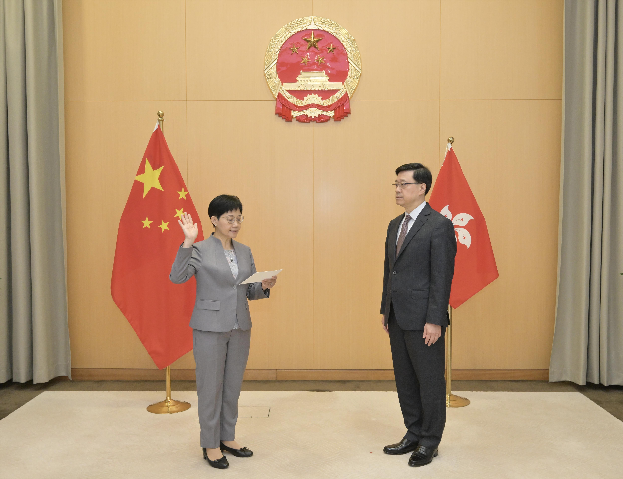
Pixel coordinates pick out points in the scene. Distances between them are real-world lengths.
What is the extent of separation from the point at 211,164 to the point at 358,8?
5.89 ft

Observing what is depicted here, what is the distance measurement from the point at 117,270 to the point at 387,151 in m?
2.34

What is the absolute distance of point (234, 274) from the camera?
2.63m

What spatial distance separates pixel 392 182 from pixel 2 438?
328 centimetres

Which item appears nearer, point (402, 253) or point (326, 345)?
point (402, 253)

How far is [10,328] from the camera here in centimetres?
402

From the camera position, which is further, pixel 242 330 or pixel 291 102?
pixel 291 102

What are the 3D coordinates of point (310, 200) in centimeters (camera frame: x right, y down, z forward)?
(-1, -33, 411)

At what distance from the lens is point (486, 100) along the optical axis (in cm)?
406

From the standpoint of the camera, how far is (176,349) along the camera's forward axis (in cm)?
355

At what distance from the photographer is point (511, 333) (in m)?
4.13

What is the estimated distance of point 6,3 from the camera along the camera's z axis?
3867 mm

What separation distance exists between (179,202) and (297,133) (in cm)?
120

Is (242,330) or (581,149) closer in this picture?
(242,330)

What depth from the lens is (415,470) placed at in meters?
2.56

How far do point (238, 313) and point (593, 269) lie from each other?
116 inches

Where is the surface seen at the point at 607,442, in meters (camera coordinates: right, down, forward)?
(1.77, 1.22, 2.89)

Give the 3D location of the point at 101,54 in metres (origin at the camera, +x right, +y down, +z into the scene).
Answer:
(-1.76, -1.55, 4.05)

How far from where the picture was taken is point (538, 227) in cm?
409

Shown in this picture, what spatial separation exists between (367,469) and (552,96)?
3.32m

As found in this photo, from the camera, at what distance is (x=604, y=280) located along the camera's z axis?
3.88 m
